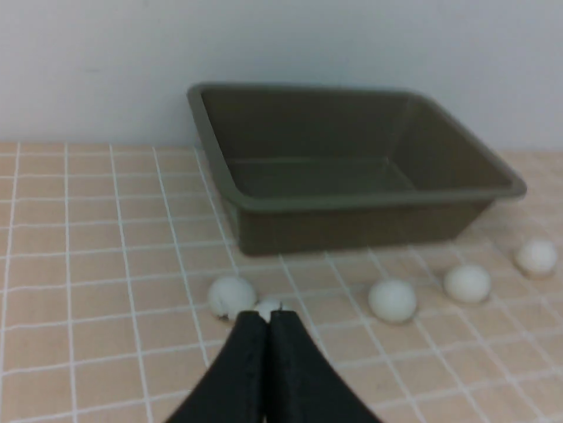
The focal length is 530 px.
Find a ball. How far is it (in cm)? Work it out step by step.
Position in the image: (393, 303)
Endpoints: (369, 305), (416, 298)
Span in the image = sqrt((416 - 369)^2 + (305 - 298)^2) = 48 px
Physical span ≈ 3.8 cm
Distance from the camera = focal length * physical span / span in the image = 530 * 3.8 / 48 = 42.0 cm
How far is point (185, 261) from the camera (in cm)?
48.3
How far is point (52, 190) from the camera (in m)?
0.53
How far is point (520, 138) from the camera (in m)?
0.77
